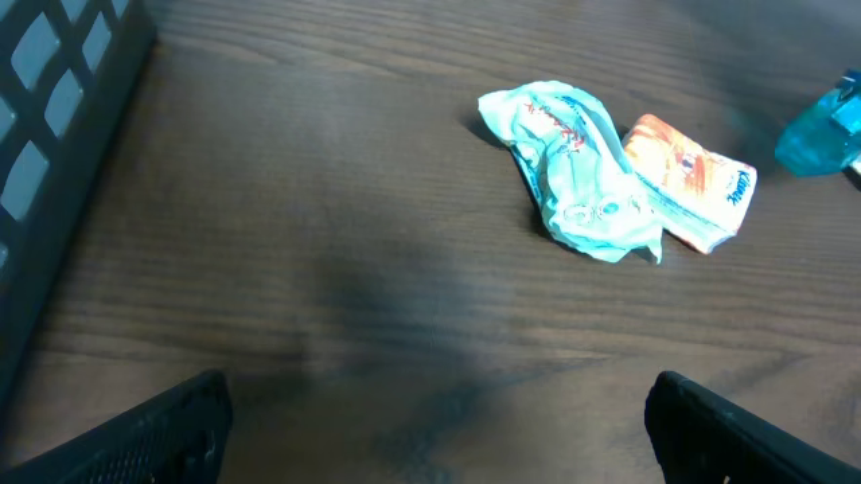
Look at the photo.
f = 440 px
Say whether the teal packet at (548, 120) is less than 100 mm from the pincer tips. Nope.
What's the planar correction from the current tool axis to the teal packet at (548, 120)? Right: 60 mm, then up: 30 mm.
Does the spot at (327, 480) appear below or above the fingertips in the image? Below.
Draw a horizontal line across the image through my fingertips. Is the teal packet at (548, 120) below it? Nope.
